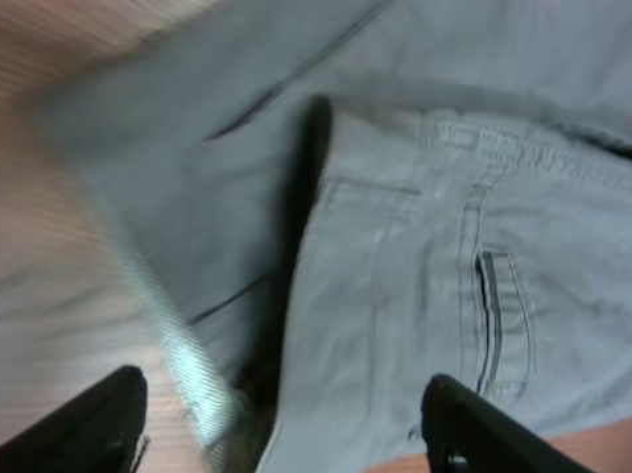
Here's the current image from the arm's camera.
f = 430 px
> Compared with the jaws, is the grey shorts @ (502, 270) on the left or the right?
Looks like right.
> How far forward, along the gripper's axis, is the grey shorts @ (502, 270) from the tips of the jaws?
That'd be 147 mm.
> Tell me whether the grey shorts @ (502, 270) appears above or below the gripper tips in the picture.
The grey shorts @ (502, 270) appears above the gripper tips in the picture.
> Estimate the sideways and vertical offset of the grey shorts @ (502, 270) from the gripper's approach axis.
You'd move 127 mm right and 56 mm down.
